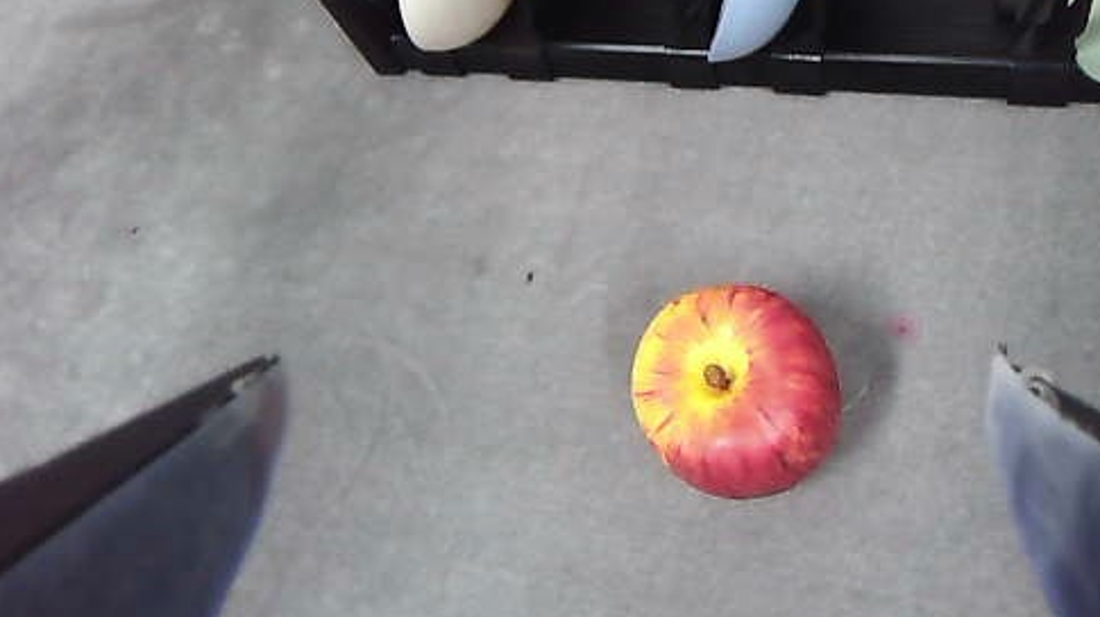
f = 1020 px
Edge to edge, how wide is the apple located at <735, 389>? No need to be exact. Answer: 7 centimeters
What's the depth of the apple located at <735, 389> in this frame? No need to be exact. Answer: 34 centimeters
